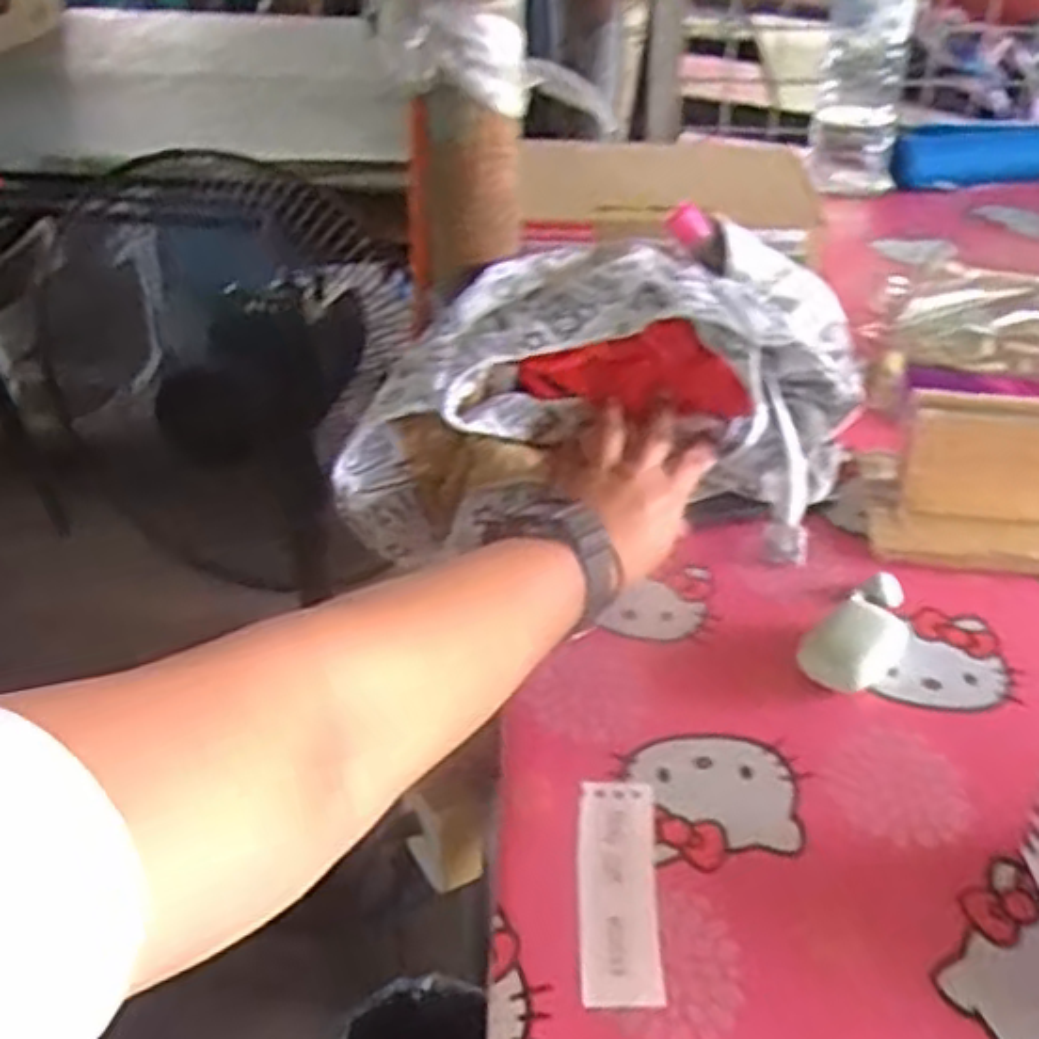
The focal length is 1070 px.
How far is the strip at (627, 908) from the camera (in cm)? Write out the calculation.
Edges: (610, 781), (624, 1009)
Real size ≈ 9.6 cm
Size in pixels = √((624 - 610)² + (1009 - 781)²) = 228 px
Distance = focal length × real size / size in pixels = 1070 × 9.6 / 228 = 45.1 cm
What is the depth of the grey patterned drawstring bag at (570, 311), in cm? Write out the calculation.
Edges: (369, 404), (863, 401)
Real size ≈ 30.5 cm
Size in pixels = √((863 - 369)² + (404 - 401)²) = 494 px
Distance = focal length × real size / size in pixels = 1070 × 30.5 / 494 = 66.1 cm
